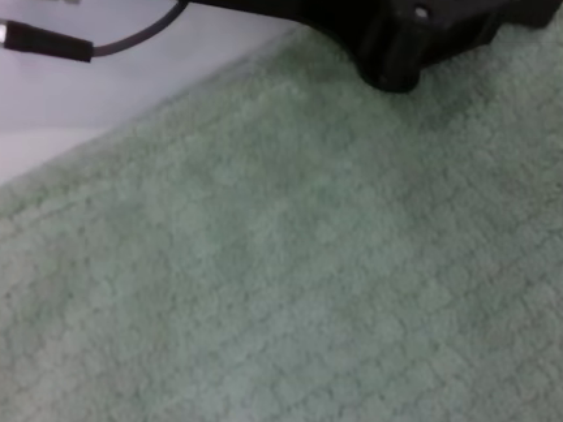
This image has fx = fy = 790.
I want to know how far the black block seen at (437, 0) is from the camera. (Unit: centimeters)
21.8 cm
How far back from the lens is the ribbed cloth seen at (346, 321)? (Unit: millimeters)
225 mm
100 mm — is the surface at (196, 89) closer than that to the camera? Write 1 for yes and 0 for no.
0
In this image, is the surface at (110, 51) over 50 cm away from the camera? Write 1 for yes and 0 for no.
0
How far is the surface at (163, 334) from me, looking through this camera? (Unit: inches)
9.1 in
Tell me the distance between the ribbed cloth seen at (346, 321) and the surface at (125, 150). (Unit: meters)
0.091 m
